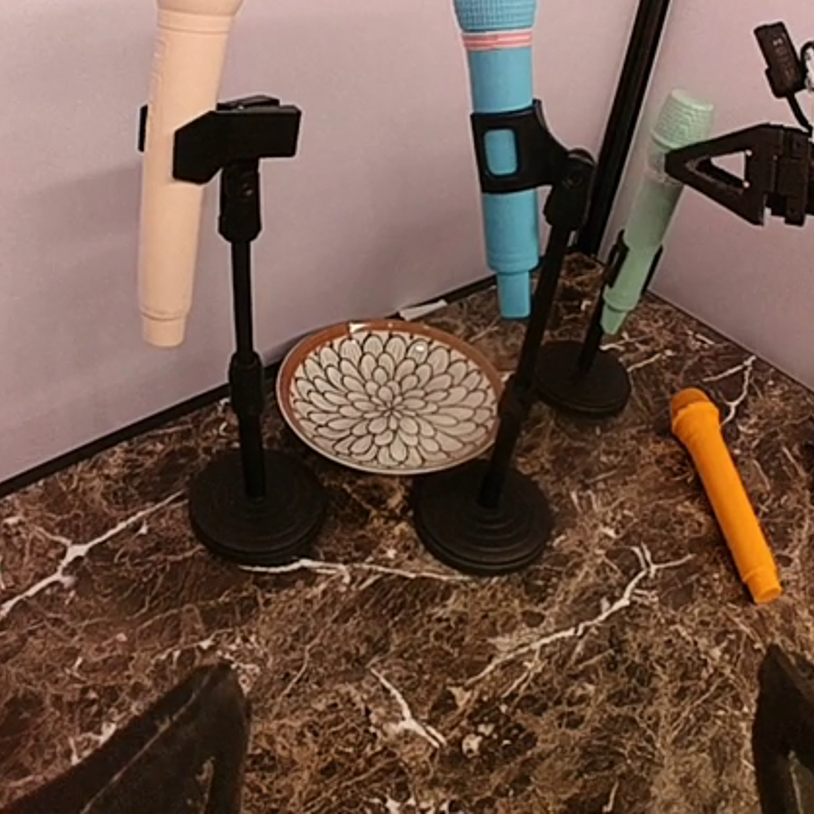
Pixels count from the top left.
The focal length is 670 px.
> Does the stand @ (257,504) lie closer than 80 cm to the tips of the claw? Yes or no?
yes
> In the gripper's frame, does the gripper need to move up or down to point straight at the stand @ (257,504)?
down
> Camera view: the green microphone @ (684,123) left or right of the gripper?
right
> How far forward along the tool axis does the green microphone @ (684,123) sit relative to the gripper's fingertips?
422 mm
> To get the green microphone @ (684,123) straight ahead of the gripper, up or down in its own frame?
up
